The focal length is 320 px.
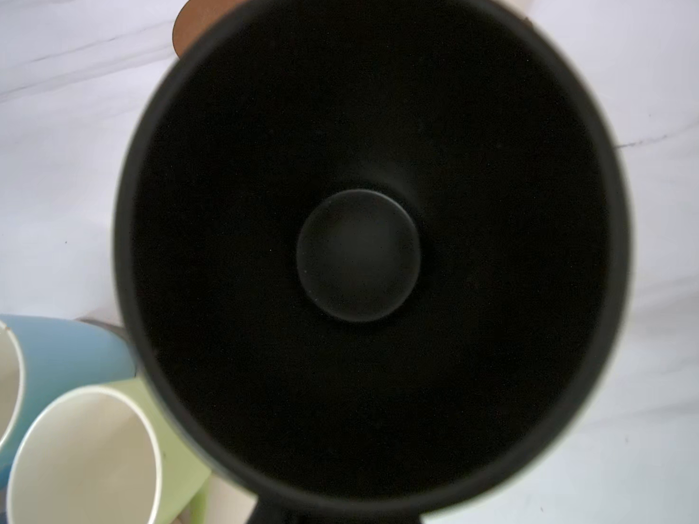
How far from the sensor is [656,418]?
0.783ft

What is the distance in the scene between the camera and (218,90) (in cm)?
6.5

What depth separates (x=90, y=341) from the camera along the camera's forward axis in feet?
0.703

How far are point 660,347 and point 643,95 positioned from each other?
7.81 inches

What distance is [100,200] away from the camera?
0.297 m

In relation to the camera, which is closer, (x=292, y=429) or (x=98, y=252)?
(x=292, y=429)

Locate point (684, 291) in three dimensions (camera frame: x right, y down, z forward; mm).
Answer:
(249, 20, 254)

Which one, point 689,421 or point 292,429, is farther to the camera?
point 689,421

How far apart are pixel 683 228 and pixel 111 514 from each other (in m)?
0.436

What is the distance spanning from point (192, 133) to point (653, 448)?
32.8cm

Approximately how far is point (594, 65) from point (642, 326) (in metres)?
0.214

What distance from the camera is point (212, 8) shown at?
12.63 inches

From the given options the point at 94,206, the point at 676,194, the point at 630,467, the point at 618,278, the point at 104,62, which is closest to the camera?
the point at 618,278

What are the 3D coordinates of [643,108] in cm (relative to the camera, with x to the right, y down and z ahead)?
(25.1, -12.3, 28.5)

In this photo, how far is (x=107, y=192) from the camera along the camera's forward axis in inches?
11.76

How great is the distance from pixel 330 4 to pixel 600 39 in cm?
36.5

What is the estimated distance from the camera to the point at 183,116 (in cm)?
6.2

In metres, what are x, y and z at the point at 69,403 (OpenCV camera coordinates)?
(-0.149, 0.070, 0.164)

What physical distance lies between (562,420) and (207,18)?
0.416 meters

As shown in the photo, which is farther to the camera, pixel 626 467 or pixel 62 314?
pixel 62 314

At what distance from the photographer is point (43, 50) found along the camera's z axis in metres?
0.342

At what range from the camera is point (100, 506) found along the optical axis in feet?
0.593

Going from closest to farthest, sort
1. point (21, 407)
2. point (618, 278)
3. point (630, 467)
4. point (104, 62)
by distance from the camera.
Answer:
point (618, 278), point (21, 407), point (630, 467), point (104, 62)
